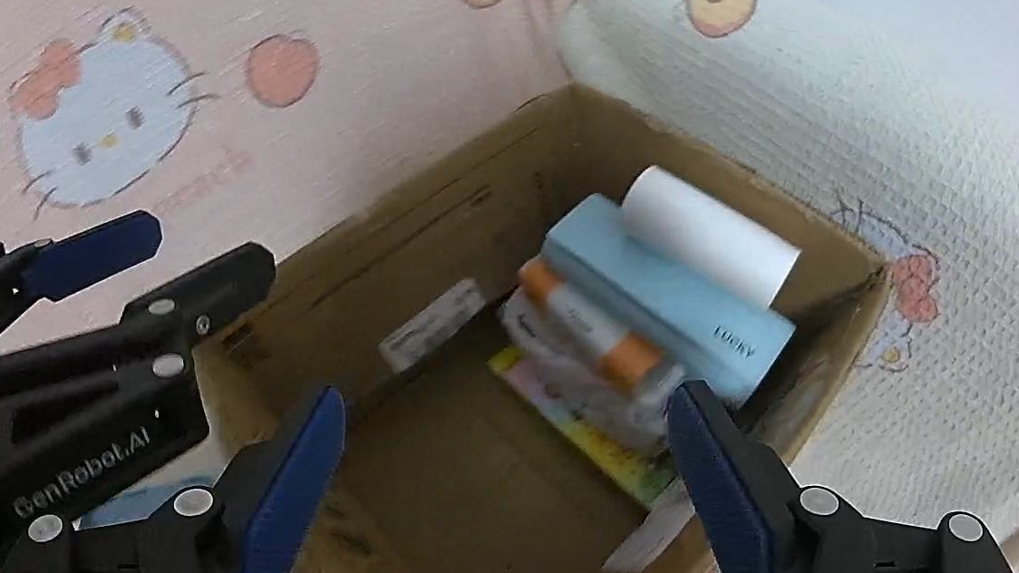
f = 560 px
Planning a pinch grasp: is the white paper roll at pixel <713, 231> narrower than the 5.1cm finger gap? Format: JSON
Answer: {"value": true}
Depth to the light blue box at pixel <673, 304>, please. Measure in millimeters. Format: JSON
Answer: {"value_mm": 289}
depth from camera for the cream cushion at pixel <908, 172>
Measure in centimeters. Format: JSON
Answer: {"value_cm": 24.2}
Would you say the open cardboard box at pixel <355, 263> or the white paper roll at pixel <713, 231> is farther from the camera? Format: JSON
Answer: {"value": "open cardboard box"}
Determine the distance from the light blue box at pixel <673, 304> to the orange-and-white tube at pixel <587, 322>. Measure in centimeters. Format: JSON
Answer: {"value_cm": 5.4}
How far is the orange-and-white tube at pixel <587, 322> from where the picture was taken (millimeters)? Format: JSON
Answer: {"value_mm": 318}
